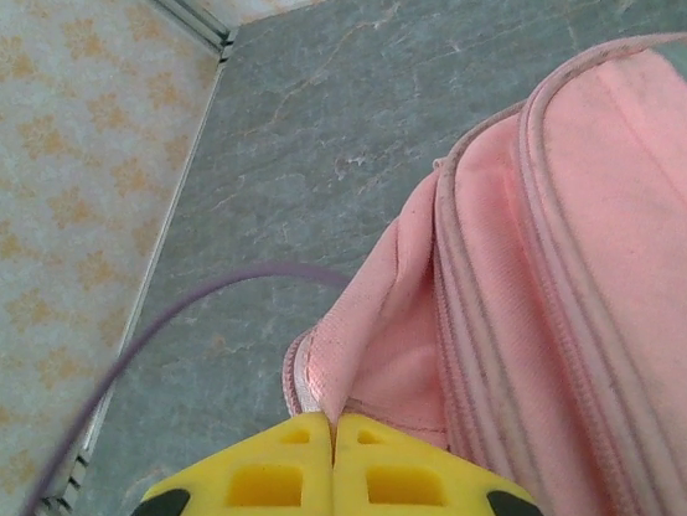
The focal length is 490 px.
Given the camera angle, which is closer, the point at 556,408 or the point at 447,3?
the point at 556,408

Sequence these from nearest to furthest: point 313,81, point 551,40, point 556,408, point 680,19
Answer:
point 556,408 → point 680,19 → point 551,40 → point 313,81

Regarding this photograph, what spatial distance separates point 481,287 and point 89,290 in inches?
26.93

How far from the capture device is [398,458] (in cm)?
7.3

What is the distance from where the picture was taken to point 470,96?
427 mm

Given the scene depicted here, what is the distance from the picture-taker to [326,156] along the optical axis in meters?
0.51

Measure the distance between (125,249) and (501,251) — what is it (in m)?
0.69

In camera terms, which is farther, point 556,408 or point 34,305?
point 34,305

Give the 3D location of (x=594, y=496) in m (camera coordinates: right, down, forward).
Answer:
(0.060, 0.057, 0.116)

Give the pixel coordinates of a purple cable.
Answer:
[180, 305]

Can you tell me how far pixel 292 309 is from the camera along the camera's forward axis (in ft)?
1.57

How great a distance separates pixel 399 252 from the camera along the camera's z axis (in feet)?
0.43

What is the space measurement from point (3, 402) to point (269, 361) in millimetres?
404

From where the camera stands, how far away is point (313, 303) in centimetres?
46.6

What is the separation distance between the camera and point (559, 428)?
0.12 m

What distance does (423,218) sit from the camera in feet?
0.46

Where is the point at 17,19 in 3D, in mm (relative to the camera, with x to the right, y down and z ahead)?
(-391, -287, 569)

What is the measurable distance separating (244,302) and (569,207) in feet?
1.39
